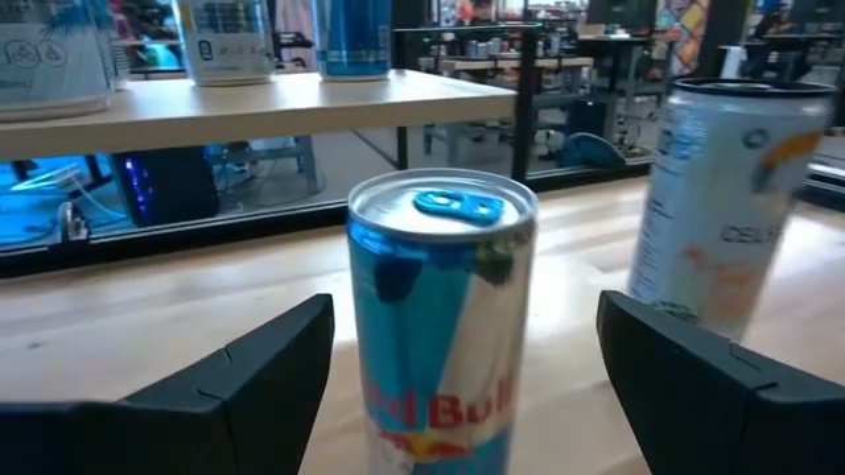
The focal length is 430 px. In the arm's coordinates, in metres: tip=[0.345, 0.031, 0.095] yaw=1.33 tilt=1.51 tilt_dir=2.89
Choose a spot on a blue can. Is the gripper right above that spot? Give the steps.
Blue can: pixel (440, 329)
Going straight down, the gripper lands at: (464, 315)
Offset right in the picture ~ -0.007 m
Offset up in the picture ~ -0.003 m
Picture right, in the arm's axes = (cos(yaw), sin(yaw)) = (cos(1.33), sin(1.33)) = (0.238, 0.971)
Picture up, in the arm's axes = (-sin(yaw), cos(yaw)) = (-0.971, 0.238)
Move = offset right * picture right + offset up * picture up = -0.007 * (0.238, 0.971) + (-0.003) * (-0.971, 0.238) = (0.001, -0.008) m
Target = tip + move = (0.345, 0.031) + (0.001, -0.008) = (0.346, 0.023) m
Distance to move = sqrt(0.001**2 + (-0.008)**2) = 0.008 m
Lined up (within 0.02 m)? 0.008 < 0.02, so yes
